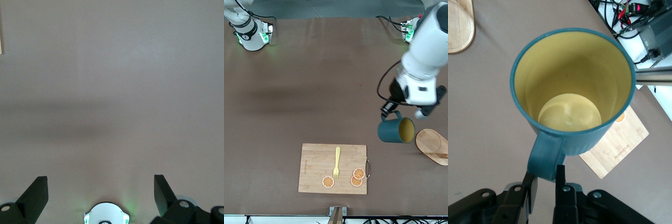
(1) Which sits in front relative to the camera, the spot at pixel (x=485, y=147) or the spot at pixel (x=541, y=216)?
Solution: the spot at pixel (x=485, y=147)
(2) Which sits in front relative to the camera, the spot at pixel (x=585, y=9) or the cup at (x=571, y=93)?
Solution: the cup at (x=571, y=93)
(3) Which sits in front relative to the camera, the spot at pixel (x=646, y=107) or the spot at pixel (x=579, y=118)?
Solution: the spot at pixel (x=579, y=118)
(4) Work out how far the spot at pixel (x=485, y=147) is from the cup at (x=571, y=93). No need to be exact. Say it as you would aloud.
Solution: forty-two centimetres
